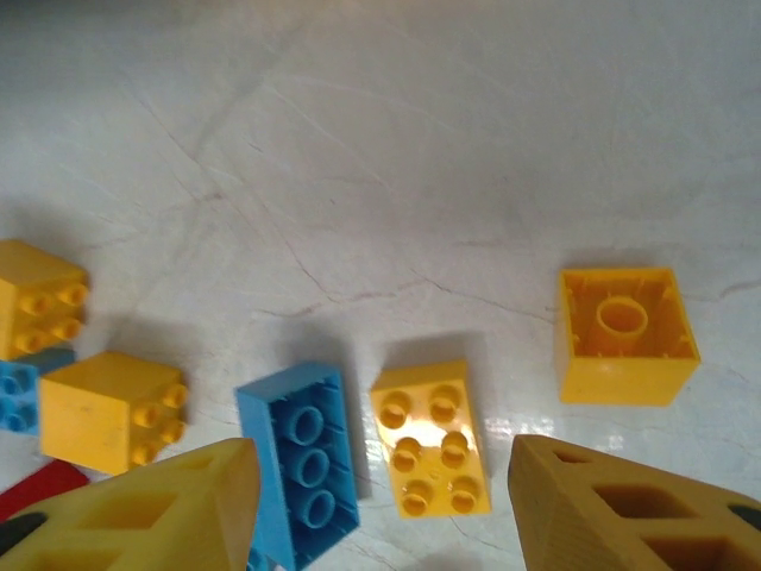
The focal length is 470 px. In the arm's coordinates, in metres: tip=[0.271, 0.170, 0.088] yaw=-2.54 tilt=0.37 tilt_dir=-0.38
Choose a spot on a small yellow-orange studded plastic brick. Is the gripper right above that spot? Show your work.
Small yellow-orange studded plastic brick: at (426, 422)
Where the gripper would land: (425, 357)
Error right in the picture ≈ 0.003 m
Error up in the picture ≈ -0.018 m
Picture right, in the arm's axes = (cos(yaw), sin(yaw)) = (cos(-2.54), sin(-2.54)) = (-0.824, -0.566)
Picture up, in the arm's axes = (-sin(yaw), cos(yaw)) = (0.566, -0.824)
Move = error right · picture right + error up · picture up = 0.003 · (-0.824, -0.566) + (-0.018) · (0.566, -0.824) = (-0.013, 0.013) m
Target = tip + move = (0.271, 0.170) + (-0.013, 0.013) = (0.258, 0.183) m
Distance to move = √((-0.013)² + 0.013²) = 0.018 m
Lined up (within 0.02 m)? 0.018 < 0.02, so yes
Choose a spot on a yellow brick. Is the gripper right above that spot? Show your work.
Yellow brick: at (43, 288)
Where the gripper would land: (425, 357)
Error right in the picture ≈ -0.142 m
Error up in the picture ≈ 0.025 m
Picture right, in the arm's axes = (cos(yaw), sin(yaw)) = (cos(-2.54), sin(-2.54)) = (-0.824, -0.566)
Picture up, in the arm's axes = (-sin(yaw), cos(yaw)) = (0.566, -0.824)
Move = error right · picture right + error up · picture up = -0.142 · (-0.824, -0.566) + 0.025 · (0.566, -0.824) = (0.131, 0.060) m
Target = tip + move = (0.271, 0.170) + (0.131, 0.060) = (0.402, 0.230) m
Distance to move = √(0.131² + 0.060²) = 0.144 m
Lined up (within 0.02 m)? 0.144 ≥ 0.02, so no
